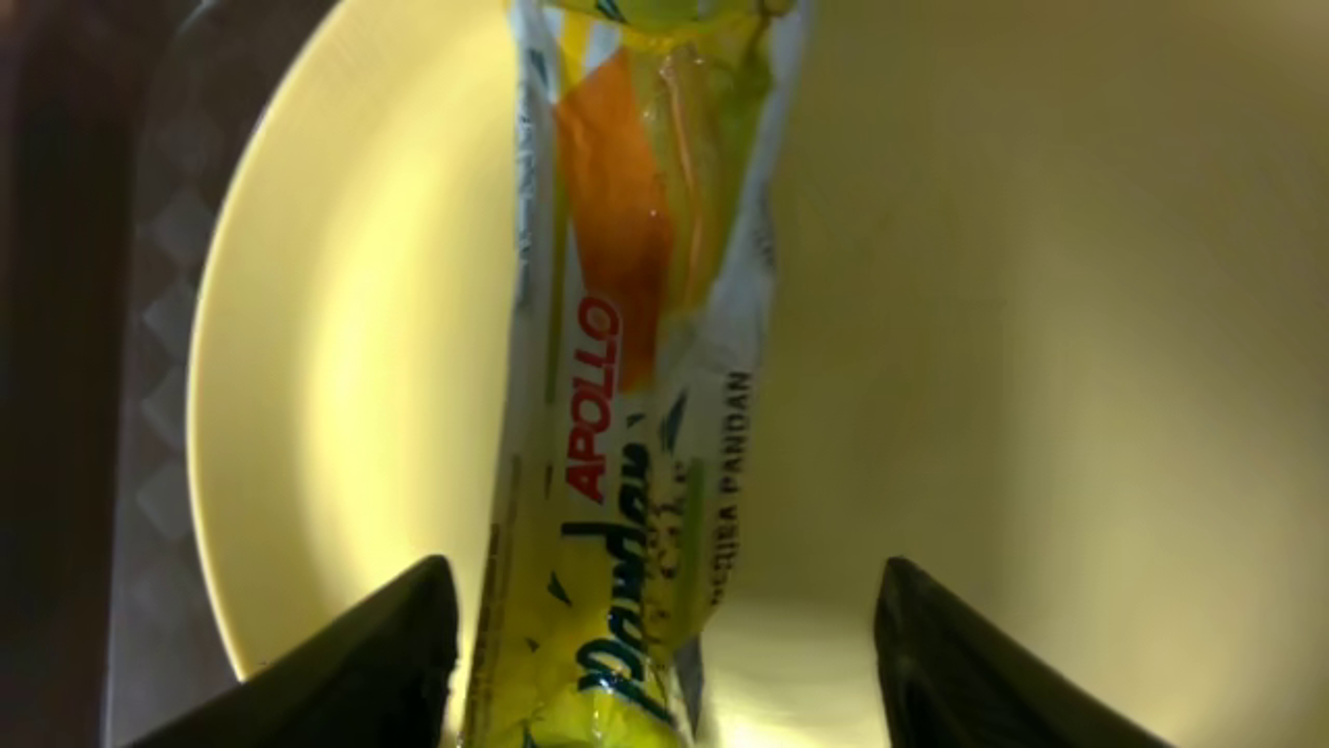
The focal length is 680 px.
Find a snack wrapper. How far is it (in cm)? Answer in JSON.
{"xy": [657, 75], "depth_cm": 9.9}
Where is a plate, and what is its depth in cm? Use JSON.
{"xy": [1041, 416], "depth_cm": 11.3}
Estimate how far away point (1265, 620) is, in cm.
10.2
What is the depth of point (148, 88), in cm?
13.3
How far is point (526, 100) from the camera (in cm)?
10.1
